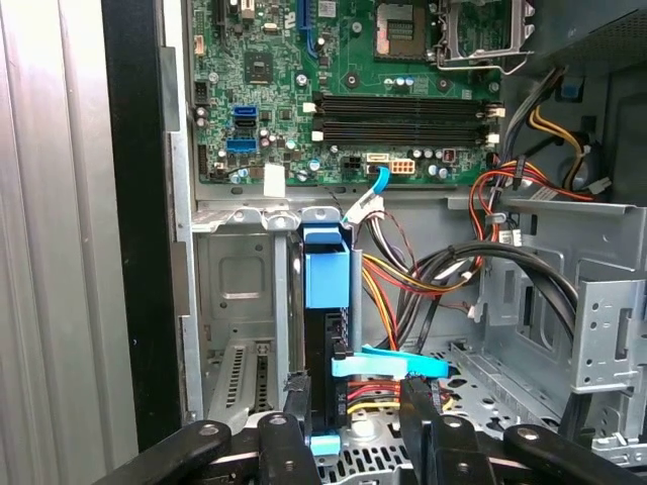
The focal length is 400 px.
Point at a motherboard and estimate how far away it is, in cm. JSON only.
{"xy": [327, 90], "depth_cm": 30.9}
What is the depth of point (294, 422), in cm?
10.9
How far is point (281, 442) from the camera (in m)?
0.10
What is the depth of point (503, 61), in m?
0.31
